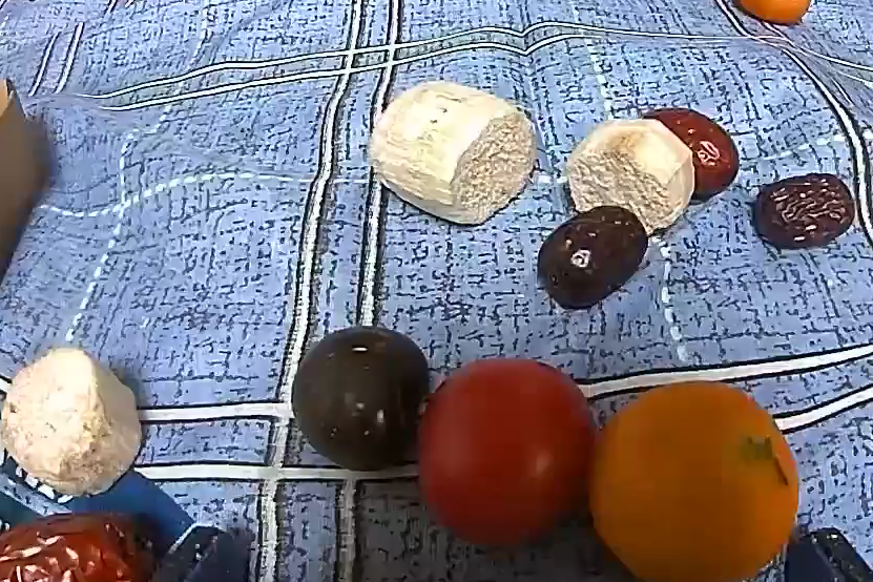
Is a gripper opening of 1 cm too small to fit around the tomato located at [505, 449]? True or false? true
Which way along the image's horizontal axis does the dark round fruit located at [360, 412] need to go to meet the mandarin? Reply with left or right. right
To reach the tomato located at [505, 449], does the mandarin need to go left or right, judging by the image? left
